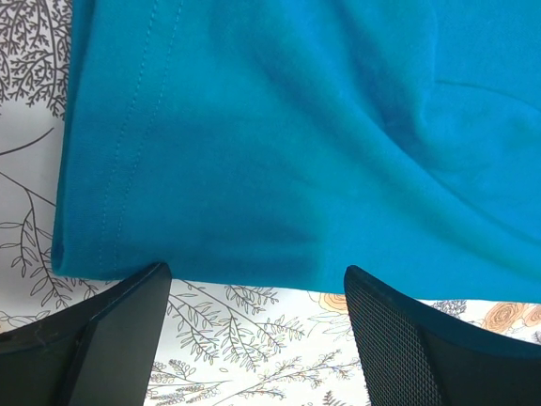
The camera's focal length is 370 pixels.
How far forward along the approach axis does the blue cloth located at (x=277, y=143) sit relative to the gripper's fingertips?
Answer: Approx. 0.030 m
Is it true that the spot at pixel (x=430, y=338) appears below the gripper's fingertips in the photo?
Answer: Yes
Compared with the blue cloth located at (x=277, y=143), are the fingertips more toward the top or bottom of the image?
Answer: Bottom
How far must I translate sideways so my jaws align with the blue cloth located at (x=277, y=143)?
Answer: Right by 0.009 m
